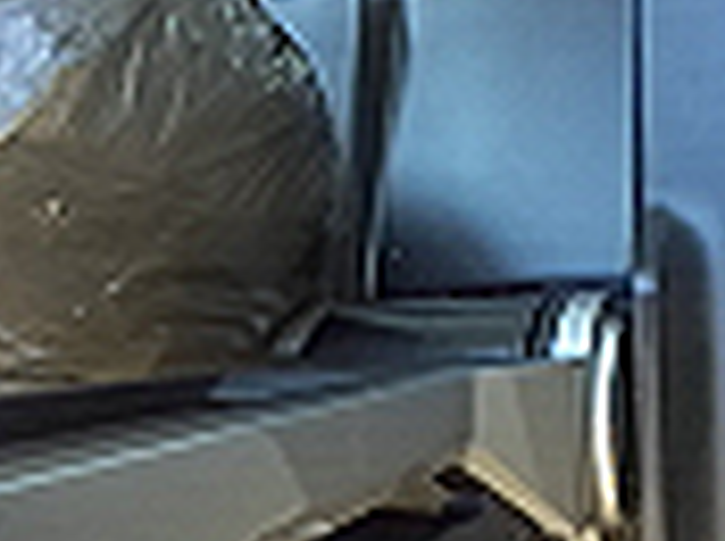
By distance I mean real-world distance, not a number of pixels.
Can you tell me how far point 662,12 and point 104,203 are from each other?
33.1cm

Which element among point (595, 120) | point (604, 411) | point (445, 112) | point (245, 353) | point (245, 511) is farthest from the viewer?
point (445, 112)

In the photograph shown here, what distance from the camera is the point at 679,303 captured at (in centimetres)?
37.9

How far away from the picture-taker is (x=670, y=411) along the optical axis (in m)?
0.367

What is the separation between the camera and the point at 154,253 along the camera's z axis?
0.313 meters

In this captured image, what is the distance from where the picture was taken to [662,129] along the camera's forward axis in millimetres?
414

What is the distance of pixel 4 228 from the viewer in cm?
28.2

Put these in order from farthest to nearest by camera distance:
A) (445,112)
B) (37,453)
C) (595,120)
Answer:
(445,112)
(595,120)
(37,453)

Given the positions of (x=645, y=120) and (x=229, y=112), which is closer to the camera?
(x=229, y=112)

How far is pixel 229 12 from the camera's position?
13.02 inches

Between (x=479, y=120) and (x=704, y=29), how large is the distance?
0.556 ft

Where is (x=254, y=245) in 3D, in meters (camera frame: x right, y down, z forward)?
(-0.047, -0.011, 0.351)

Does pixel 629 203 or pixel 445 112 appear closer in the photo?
pixel 629 203

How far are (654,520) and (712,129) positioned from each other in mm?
214

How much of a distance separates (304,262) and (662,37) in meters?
0.249

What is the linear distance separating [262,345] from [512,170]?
0.221 metres

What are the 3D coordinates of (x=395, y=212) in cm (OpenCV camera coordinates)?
(2.5, -4.2, 54.7)

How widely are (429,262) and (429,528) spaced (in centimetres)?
26.7

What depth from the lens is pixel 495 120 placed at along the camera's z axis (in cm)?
52.4

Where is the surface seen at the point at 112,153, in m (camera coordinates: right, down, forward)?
(-0.090, -0.043, 0.293)

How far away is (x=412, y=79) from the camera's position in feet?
1.892

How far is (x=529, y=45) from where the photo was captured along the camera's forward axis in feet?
1.721

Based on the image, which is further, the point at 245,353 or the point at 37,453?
the point at 245,353
